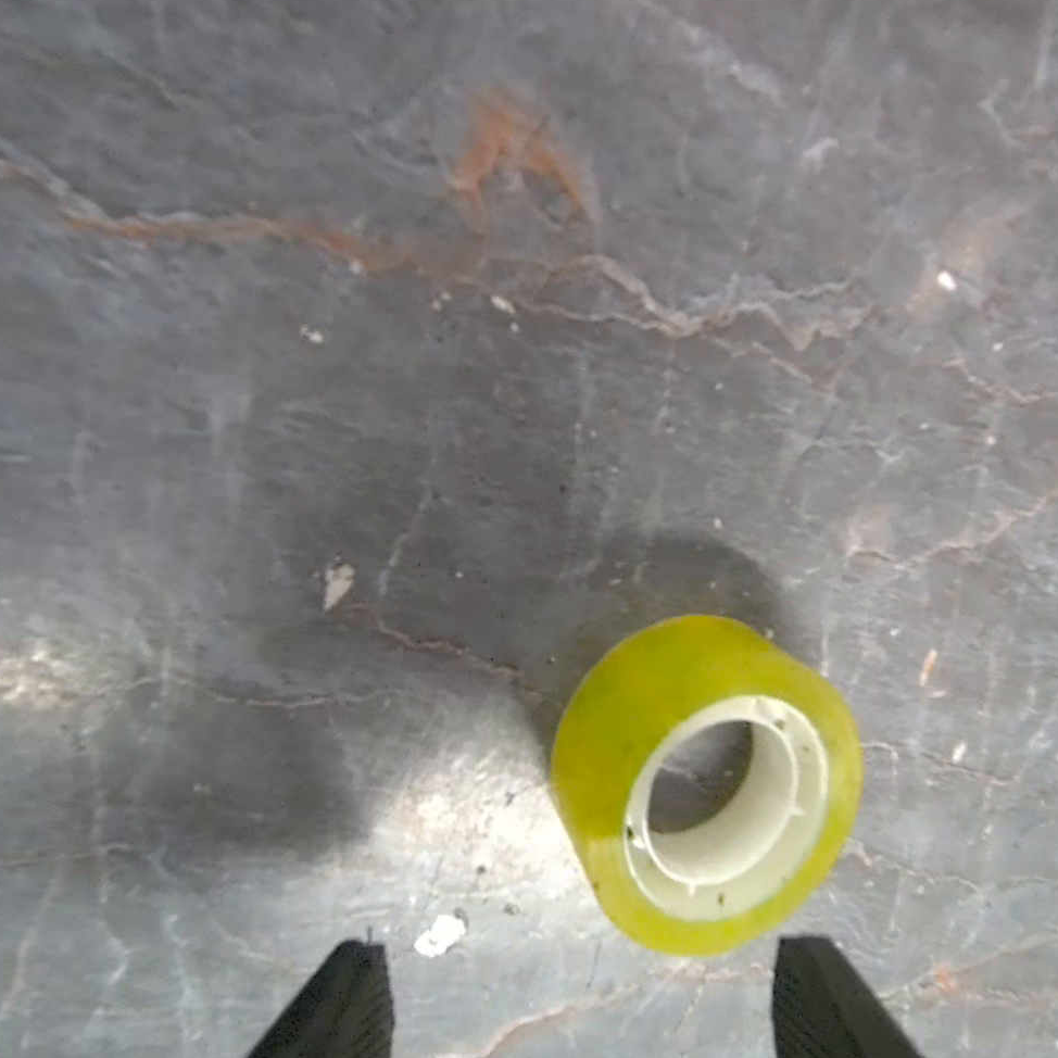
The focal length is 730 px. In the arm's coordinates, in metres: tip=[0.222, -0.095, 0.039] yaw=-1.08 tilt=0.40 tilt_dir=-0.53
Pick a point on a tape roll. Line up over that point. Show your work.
Tape roll: pixel (701, 888)
Where the gripper would land: (507, 845)
Gap right in the picture ≈ 0.028 m
Gap up in the picture ≈ -0.003 m
Picture right, in the arm's axes = (cos(yaw), sin(yaw)) = (cos(-1.08), sin(-1.08)) = (0.471, -0.882)
Picture up, in the arm's axes = (-sin(yaw), cos(yaw)) = (0.882, 0.471)
Move = gap right × picture right + gap up × picture up = 0.028 × (0.471, -0.882) + (-0.003) × (0.882, 0.471) = (0.011, -0.026) m
Goal = tip + move = (0.222, -0.095) + (0.011, -0.026) = (0.233, -0.121) m
Length of the move = √(0.011² + (-0.026)²) = 0.028 m
Lined up already (within 0.02 m)? 0.028 ≥ 0.02, so no
